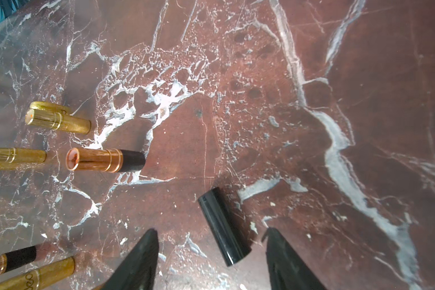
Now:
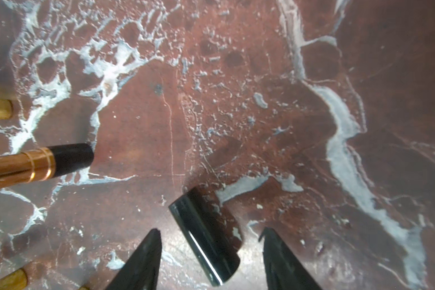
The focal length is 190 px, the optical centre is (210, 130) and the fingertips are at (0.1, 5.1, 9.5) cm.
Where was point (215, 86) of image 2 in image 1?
[240, 111]
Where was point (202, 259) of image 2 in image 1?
[223, 250]
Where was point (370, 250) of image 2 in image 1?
[366, 244]
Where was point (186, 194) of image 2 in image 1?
[214, 191]
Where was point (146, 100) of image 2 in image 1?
[189, 120]
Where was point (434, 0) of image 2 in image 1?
[394, 54]
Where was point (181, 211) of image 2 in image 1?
[208, 207]
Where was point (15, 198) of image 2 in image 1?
[79, 195]
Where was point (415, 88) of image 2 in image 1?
[389, 113]
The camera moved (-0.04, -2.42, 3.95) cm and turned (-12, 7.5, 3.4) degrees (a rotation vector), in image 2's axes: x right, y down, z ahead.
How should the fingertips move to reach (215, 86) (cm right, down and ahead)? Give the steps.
Match in image 1: (240, 111)
Lens distortion: small, but non-square pixels can throw off triangulation
Estimated depth ≈ 11.7 cm
Right of the camera ≈ 0.3 cm
Down from the camera ≈ -2.5 cm
Offset = (right, down, depth) − fingertips = (0.3, -2.5, 11.7) − (0.1, 5.1, 9.5) = (0.2, -7.6, 2.2) cm
Between the fingers? no
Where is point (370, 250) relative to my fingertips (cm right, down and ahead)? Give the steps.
Match in image 1: (366, 244)
Lens distortion: small
With the camera's turn undone = (366, 244) rotated by (12, -7.5, -3.4) degrees = (322, 181)
Parallax in y = 181 − 250 = -69 px
Pixels from centre = 181 − 130 = 51 px
Depth = (focal length × move down − pixels from centre × move ahead) / parallax = (190 × (-2.42) − 51 × 3.95) / (-69) = (-459.8 − 201.45) / (-69) = -661.25 / (-69) = 9.6 cm
Right of the camera ≈ 8.1 cm
Down from the camera ≈ 5.6 cm
Offset = (right, down, depth) − fingertips = (8.1, 5.6, 9.6) − (0.1, 5.1, 9.5) = (8.0, 0.5, 0.1) cm
Between the fingers? no
